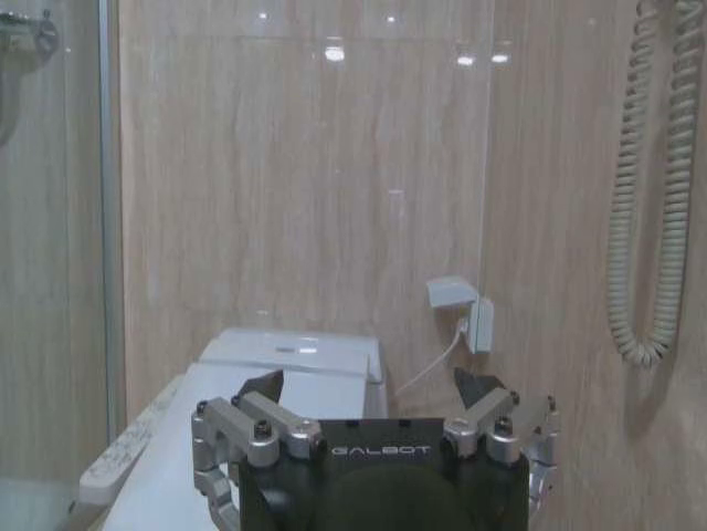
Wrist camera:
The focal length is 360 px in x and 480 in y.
(1) Say which is nearer to the lens: the lid @ (x=333, y=394) or the spot at (x=95, y=256).
(A) the lid @ (x=333, y=394) (B) the spot at (x=95, y=256)
Solution: A
(2) For this image, determine the depth of the spot at (x=101, y=251).
(A) 541 mm (B) 1050 mm
Solution: B
(3) Please report the distance between the lens and the spot at (x=451, y=91).
(A) 453 mm (B) 975 mm
Solution: B
(4) what depth is the spot at (x=447, y=120) at
(A) 977 mm (B) 4293 mm (C) 466 mm (D) 2048 mm
Solution: A
(5) How much distance lies between the lid @ (x=333, y=394) and the spot at (x=141, y=230), point to point?
(A) 158 mm (B) 346 mm (C) 1660 mm (D) 758 mm
Solution: D
